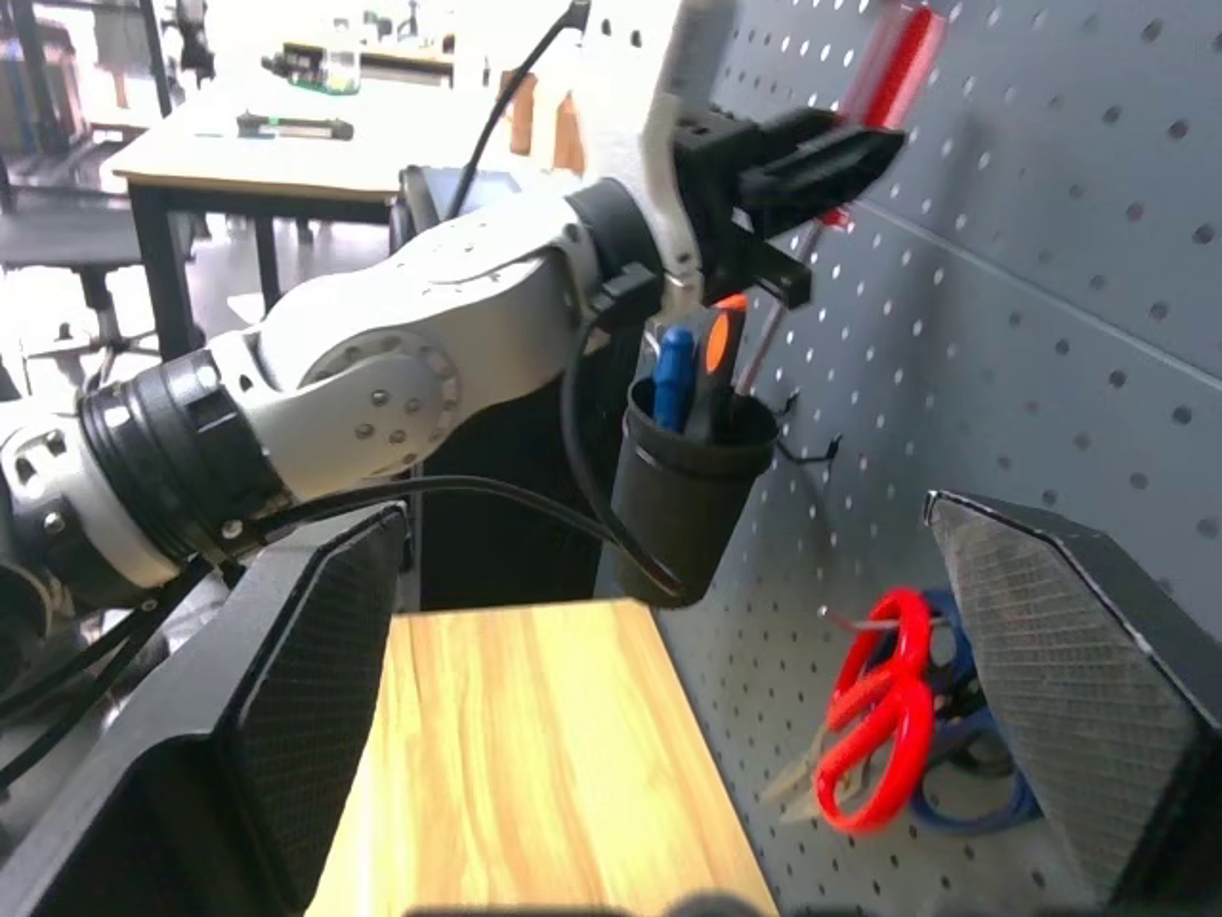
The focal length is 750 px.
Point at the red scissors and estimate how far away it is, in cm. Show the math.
Pixel: (892, 698)
Endpoints: (858, 832), (907, 588)
Apparent size = sqrt((907 - 858)**2 + (832 - 588)**2) = 249 px
Actual size ~ 8.4 cm
Distance from the camera = focal length * actual size / apparent size = 750 * 8.4 / 249 = 25.3 cm
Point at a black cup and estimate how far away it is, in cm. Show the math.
Pixel: (680, 488)
Endpoints: (616, 486), (741, 509)
Apparent size = sqrt((741 - 616)**2 + (509 - 486)**2) = 127 px
Actual size ~ 6.8 cm
Distance from the camera = focal length * actual size / apparent size = 750 * 6.8 / 127 = 40.2 cm
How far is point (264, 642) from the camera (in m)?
0.068
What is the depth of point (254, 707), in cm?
6.4
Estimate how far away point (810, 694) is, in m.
0.411
